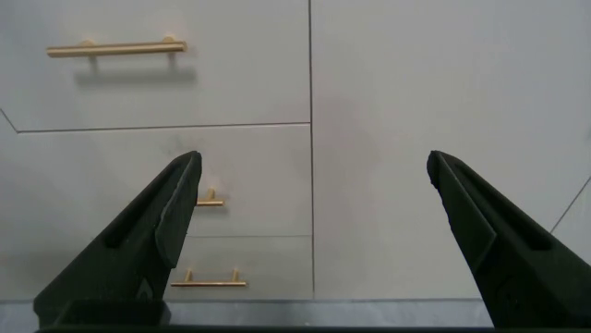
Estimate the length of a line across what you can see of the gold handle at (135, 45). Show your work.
True span ≈ 15.3 cm
Endpoints: (46, 50), (185, 43)
Apparent span = sqrt((185 - 46)^2 + (50 - 43)^2) = 139 px
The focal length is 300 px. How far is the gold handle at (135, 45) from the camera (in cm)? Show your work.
Distance = focal length * true span / apparent span = 300 * 15.3 / 139 = 33.0 cm
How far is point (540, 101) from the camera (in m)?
0.37
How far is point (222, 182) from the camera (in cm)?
47.3
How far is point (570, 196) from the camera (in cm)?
48.2
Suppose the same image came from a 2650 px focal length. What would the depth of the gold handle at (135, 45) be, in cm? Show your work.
Distance = focal length * true span / apparent span = 2650 * 15.3 / 139 = 291.7 cm
